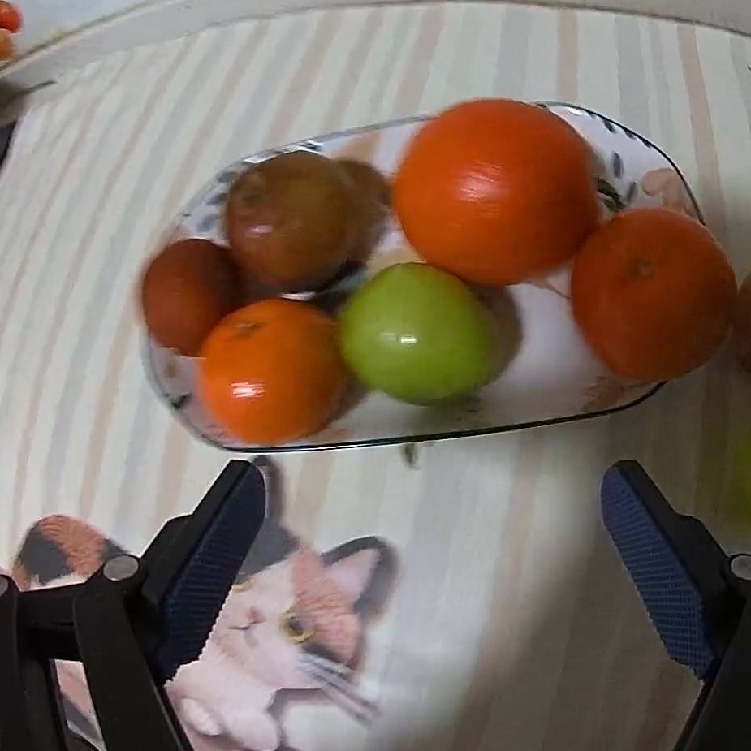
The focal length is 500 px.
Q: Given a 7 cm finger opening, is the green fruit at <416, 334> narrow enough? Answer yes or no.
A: yes
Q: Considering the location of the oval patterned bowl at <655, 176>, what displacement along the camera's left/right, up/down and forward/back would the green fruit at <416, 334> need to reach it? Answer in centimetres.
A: 11.4 cm right, 7.5 cm up and 4.0 cm forward
